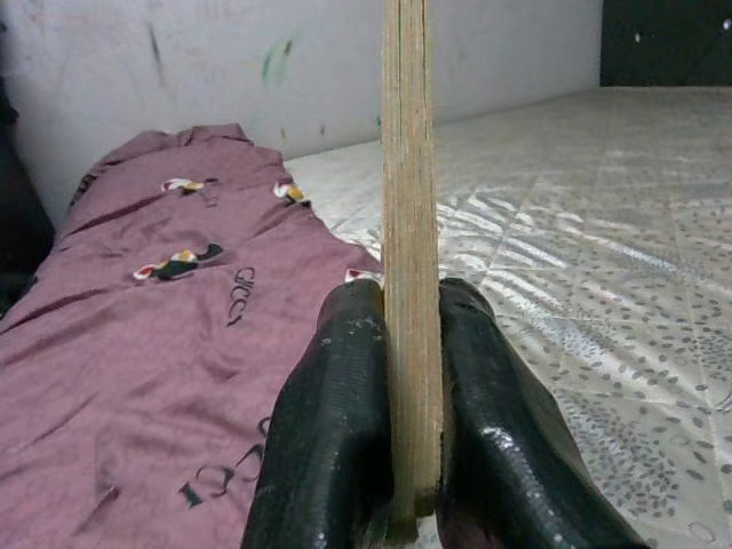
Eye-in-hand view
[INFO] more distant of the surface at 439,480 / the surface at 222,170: the surface at 222,170
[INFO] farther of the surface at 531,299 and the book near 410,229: the surface at 531,299
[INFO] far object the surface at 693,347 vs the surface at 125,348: the surface at 125,348
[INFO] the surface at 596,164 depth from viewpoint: 83.0 cm
